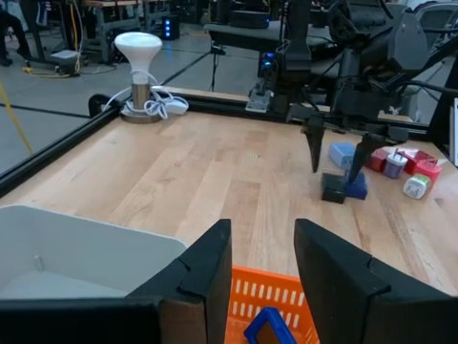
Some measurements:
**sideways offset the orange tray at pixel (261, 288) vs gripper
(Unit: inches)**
Right by 0.6in

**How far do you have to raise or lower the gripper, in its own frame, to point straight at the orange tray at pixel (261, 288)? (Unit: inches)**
Down by 5.2in

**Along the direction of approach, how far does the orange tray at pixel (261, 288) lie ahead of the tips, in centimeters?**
12.7cm

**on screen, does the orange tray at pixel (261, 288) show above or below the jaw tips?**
Below

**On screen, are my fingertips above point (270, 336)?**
Yes

